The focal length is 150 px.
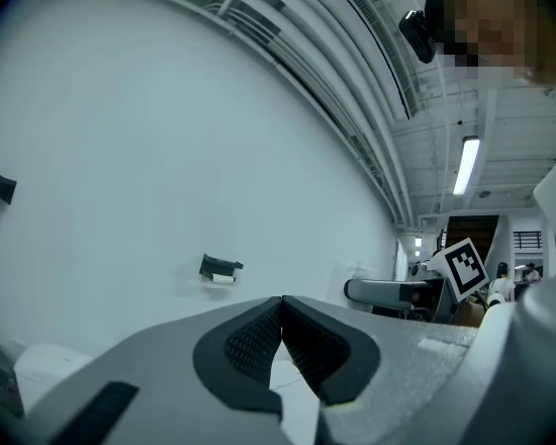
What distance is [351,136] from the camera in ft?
5.544

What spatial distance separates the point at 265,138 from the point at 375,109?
1.189 m

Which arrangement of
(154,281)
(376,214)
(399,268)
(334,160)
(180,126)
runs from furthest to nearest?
(399,268) → (376,214) → (334,160) → (180,126) → (154,281)

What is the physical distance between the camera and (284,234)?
1066mm

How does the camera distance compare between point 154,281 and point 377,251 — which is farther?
point 377,251

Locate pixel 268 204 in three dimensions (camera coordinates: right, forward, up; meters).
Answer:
(-0.063, 0.985, 0.115)

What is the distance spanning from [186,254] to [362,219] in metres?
2.161

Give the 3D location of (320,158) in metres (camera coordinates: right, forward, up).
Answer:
(0.423, 1.401, 0.636)

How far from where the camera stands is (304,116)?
4.184ft

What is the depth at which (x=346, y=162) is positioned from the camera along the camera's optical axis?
1790mm

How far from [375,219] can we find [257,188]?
2.485m

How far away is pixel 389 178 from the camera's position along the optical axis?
6.542ft

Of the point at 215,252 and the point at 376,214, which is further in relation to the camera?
the point at 376,214

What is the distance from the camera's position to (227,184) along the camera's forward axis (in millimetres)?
810

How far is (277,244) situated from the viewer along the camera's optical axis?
40.27 inches

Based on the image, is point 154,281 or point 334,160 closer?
point 154,281

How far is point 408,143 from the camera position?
1656mm

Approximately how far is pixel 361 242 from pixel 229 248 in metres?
1.867

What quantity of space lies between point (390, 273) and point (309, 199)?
4.002 m

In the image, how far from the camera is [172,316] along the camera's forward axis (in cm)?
59.4

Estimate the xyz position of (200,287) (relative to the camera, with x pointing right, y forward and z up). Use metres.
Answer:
(-0.390, 0.697, -0.330)

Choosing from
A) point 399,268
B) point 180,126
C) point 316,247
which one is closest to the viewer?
point 180,126

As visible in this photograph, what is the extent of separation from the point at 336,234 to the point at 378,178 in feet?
5.324
